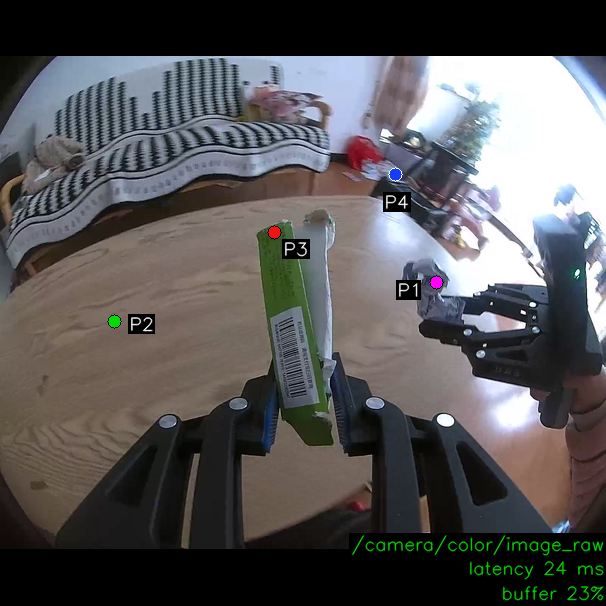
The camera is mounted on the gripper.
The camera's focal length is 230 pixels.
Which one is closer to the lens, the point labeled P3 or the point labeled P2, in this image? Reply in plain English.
Closer: the point labeled P3
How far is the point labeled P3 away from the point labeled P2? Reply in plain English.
That's roughly 298 mm.
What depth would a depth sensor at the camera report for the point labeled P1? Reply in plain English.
Somewhere near 172 mm.
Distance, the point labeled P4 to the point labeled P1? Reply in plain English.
Around 2608 mm, point to point.
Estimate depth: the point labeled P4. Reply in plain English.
That's 2165 mm.
